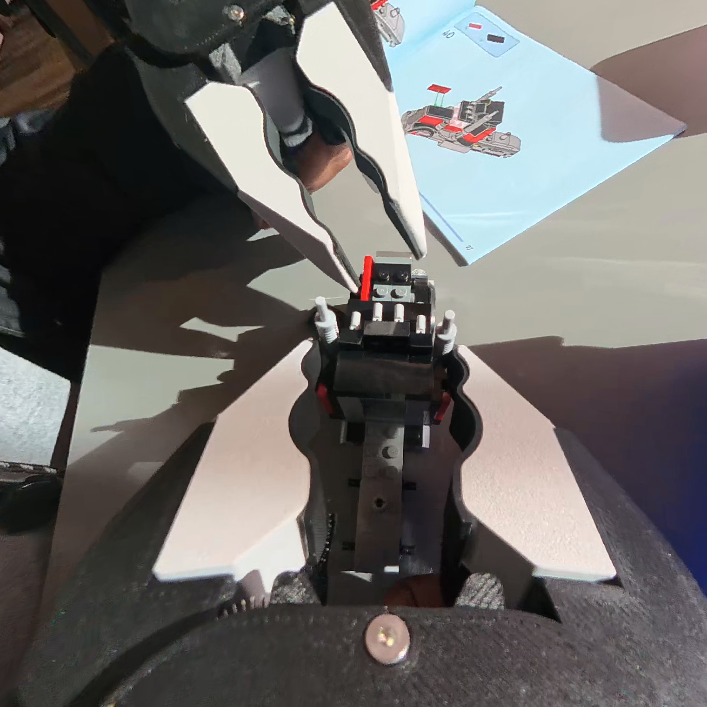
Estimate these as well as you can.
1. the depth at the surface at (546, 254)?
180 millimetres
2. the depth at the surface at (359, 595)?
143 millimetres
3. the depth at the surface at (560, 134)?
209 millimetres
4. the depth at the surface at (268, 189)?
163 millimetres
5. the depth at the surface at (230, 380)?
222 millimetres
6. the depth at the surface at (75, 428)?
254 millimetres
